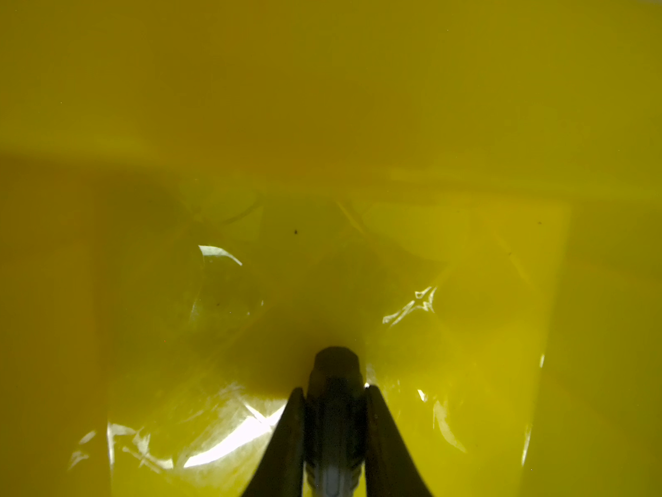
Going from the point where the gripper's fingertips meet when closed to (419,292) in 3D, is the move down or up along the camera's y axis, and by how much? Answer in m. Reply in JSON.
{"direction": "up", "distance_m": 0.034}

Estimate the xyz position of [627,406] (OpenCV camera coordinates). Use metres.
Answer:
(0.087, 0.043, 0.079)

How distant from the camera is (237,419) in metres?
0.10

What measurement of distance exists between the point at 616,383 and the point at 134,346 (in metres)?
0.15

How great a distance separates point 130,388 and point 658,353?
6.17 inches

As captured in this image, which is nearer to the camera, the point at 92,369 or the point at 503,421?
the point at 92,369

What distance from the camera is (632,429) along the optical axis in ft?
0.26

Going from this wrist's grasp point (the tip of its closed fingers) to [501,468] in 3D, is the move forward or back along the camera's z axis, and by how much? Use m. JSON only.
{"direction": "forward", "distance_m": 0.022}

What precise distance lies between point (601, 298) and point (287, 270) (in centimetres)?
10.1

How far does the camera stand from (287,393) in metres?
0.10

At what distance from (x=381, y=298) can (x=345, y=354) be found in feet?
0.07

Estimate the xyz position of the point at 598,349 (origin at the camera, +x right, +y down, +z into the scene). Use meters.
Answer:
(0.086, 0.031, 0.087)

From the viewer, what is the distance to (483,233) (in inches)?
3.75

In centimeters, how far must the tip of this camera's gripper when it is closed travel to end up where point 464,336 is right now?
5.1

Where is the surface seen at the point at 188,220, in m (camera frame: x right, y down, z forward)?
(-0.043, -0.008, 0.086)

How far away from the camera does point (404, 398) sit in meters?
0.11

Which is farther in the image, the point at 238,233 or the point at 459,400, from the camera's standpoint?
the point at 459,400

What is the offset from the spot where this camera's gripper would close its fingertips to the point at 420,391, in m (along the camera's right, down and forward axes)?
(0.031, 0.002, 0.011)

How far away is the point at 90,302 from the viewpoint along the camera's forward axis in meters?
0.09

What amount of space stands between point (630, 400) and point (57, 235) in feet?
0.53

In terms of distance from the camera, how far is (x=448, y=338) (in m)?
0.10

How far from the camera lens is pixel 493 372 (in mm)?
108

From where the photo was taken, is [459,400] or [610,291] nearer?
[610,291]

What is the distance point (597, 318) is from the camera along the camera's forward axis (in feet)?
0.28
